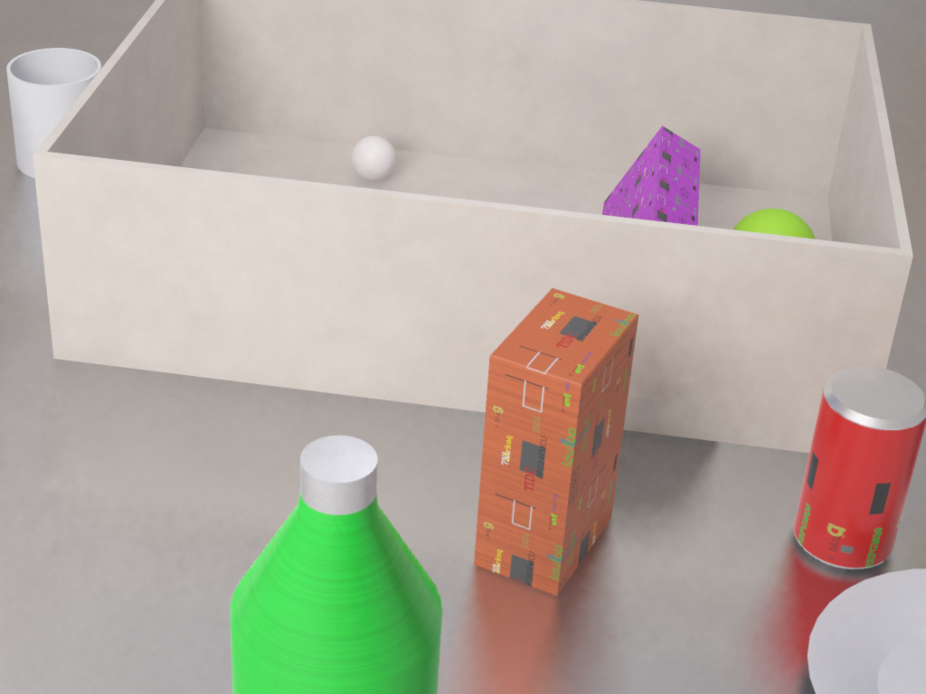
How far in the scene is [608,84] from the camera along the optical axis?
4.793 ft

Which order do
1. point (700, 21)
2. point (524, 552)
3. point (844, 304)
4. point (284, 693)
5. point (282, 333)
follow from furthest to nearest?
1. point (700, 21)
2. point (282, 333)
3. point (844, 304)
4. point (524, 552)
5. point (284, 693)

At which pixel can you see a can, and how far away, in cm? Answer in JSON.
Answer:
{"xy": [860, 466], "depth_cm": 101.8}

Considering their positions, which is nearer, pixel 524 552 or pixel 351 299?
pixel 524 552

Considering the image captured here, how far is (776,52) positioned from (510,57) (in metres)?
0.234

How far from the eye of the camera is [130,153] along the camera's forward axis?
1322mm

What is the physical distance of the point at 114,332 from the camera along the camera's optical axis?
1198 mm

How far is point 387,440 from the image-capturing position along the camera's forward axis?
1158 millimetres

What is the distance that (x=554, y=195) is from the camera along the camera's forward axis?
1.468 m

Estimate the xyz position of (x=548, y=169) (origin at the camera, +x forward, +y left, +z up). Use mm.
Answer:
(1509, -79, 164)

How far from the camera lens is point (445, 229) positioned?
1112 mm

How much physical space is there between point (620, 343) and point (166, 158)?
58.8 centimetres

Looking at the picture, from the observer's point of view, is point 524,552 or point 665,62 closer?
point 524,552

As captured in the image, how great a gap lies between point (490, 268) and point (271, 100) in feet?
1.549

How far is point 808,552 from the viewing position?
107.4cm

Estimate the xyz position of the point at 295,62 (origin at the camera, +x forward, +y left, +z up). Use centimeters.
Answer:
(149.1, 15.3, 26.0)

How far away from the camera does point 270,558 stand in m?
0.653

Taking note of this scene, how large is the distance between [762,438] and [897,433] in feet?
0.580
